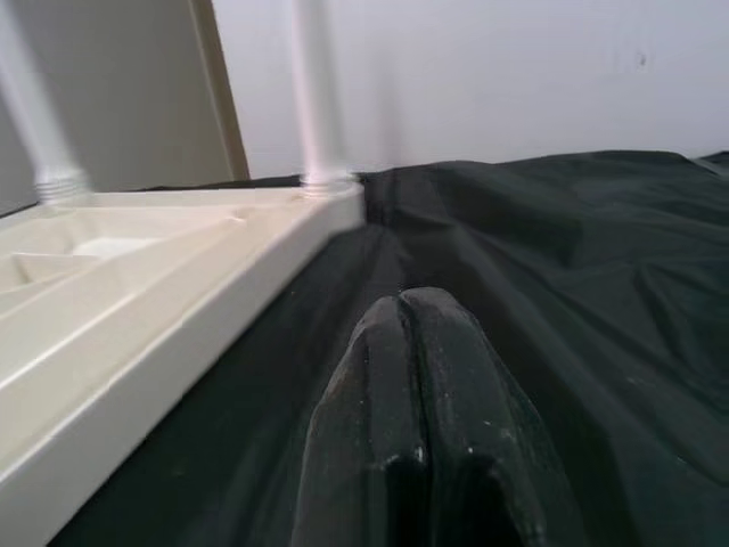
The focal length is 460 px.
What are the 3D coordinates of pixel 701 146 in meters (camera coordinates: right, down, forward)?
(0.335, -0.119, 0.453)

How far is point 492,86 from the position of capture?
0.472 m

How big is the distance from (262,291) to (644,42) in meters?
0.428

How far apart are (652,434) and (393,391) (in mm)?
145

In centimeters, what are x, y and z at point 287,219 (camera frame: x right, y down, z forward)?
(-5.6, -3.5, 34.2)

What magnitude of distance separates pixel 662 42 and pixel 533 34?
11.6cm

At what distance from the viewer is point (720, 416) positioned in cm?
16.8

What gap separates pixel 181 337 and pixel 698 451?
0.210 m

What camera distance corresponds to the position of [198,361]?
0.225 metres

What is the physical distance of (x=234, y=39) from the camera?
540 millimetres

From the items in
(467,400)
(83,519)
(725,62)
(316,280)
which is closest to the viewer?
(467,400)

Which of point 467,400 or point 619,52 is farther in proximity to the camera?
point 619,52

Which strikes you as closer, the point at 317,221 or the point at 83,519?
the point at 83,519

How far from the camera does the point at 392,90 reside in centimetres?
49.2

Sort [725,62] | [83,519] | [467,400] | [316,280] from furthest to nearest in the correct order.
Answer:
[725,62] → [316,280] → [83,519] → [467,400]

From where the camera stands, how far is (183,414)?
0.684 feet

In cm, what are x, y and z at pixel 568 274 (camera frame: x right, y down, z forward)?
(12.6, 0.4, 28.1)

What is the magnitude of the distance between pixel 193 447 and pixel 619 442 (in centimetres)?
16.6

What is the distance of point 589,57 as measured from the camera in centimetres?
45.2

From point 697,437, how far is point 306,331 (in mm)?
179

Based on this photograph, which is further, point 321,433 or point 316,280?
point 316,280

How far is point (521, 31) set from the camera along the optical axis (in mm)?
453

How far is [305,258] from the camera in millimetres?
325
